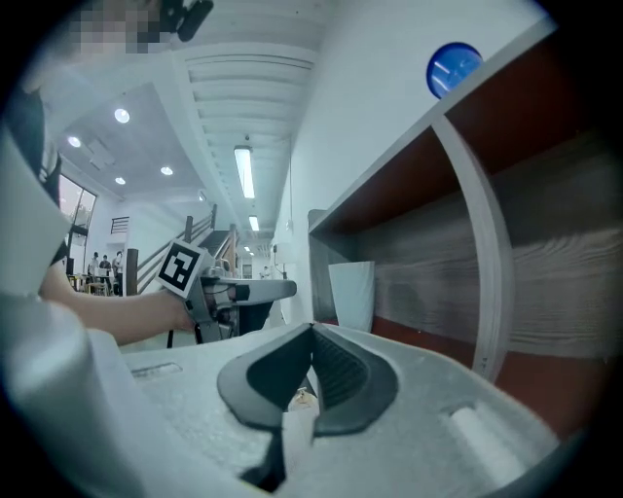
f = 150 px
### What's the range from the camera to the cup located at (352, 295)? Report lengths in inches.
The camera is 8.7 in from the cup located at (352, 295).

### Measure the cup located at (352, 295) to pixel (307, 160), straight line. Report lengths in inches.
About 37.4 in apart.

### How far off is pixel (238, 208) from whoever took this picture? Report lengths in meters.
It's roughly 3.473 m from the lens.

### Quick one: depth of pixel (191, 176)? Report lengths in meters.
I'd say 2.553 m.

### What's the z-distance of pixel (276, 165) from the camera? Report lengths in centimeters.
215.9 cm.

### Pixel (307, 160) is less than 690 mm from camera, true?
no

